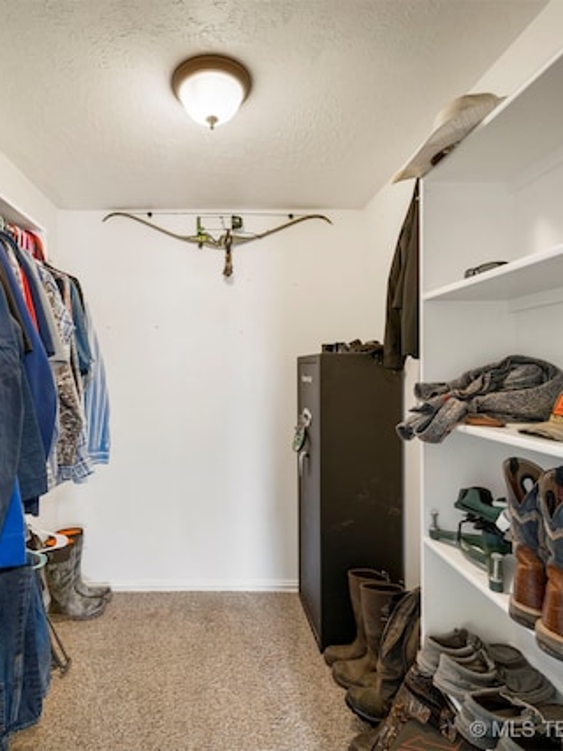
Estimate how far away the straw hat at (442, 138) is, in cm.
99.0
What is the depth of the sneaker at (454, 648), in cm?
115.2
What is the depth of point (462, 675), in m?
1.045
